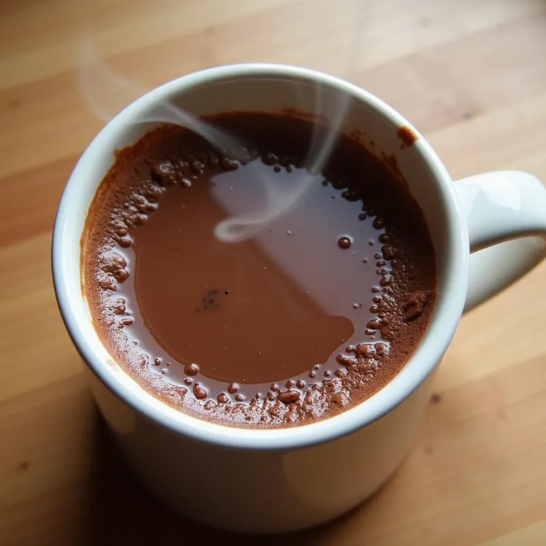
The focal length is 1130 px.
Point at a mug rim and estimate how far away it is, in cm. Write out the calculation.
Pixel: (314, 428)
Endpoints: (54, 233), (457, 322)
Apparent size = √((457 - 54)² + (322 - 233)²) = 413 px
True size ≈ 8.0 cm
Depth = focal length × true size / apparent size = 1130 × 8.0 / 413 = 21.9 cm
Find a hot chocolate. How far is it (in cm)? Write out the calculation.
Pixel: (256, 271)
Endpoints: (84, 238), (430, 304)
Apparent size = √((430 - 84)² + (304 - 238)²) = 352 px
True size ≈ 7.7 cm
Depth = focal length × true size / apparent size = 1130 × 7.7 / 352 = 24.7 cm
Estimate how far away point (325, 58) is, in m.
0.310
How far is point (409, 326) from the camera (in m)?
0.236
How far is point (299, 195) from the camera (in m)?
0.260
